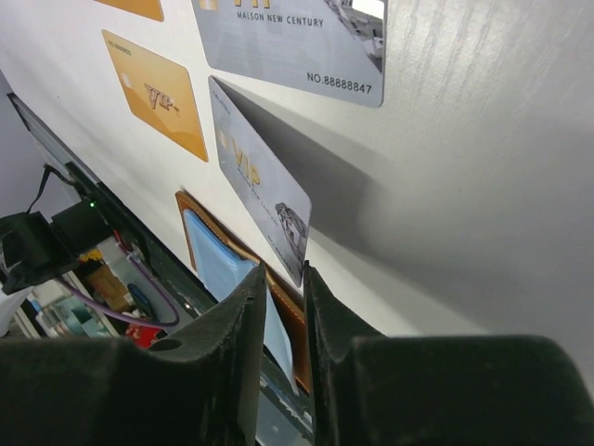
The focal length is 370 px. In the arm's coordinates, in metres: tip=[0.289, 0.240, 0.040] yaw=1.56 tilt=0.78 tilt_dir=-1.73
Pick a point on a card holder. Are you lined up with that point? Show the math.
Card holder: pixel (288, 299)
Going straight down, the gripper lands at: (327, 238)
Offset right in the picture ≈ -0.022 m
Offset up in the picture ≈ -0.063 m
Picture right, in the arm's axes = (cos(yaw), sin(yaw)) = (cos(1.56), sin(1.56)) = (0.011, 1.000)
Picture up, in the arm's axes = (-sin(yaw), cos(yaw)) = (-1.000, 0.011)
Move = offset right × picture right + offset up × picture up = -0.022 × (0.011, 1.000) + (-0.063) × (-1.000, 0.011) = (0.063, -0.023) m
New position = tip + move = (0.289, 0.240) + (0.063, -0.023) = (0.352, 0.217) m
Distance to move = √(0.063² + (-0.023)²) = 0.067 m
Lined up (within 0.02 m)? 0.067 ≥ 0.02, so no
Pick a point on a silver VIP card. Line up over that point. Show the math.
Silver VIP card: pixel (320, 46)
Going straight down, the gripper lands at: (327, 238)
Offset right in the picture ≈ -0.006 m
Offset up in the picture ≈ 0.080 m
Picture right, in the arm's axes = (cos(yaw), sin(yaw)) = (cos(1.56), sin(1.56)) = (0.011, 1.000)
Picture up, in the arm's axes = (-sin(yaw), cos(yaw)) = (-1.000, 0.011)
Move = offset right × picture right + offset up × picture up = -0.006 × (0.011, 1.000) + 0.080 × (-1.000, 0.011) = (-0.080, -0.005) m
New position = tip + move = (0.289, 0.240) + (-0.080, -0.005) = (0.209, 0.235) m
Distance to move = √((-0.080)² + (-0.005)²) = 0.080 m
Lined up already (within 0.02 m)? 0.080 ≥ 0.02, so no
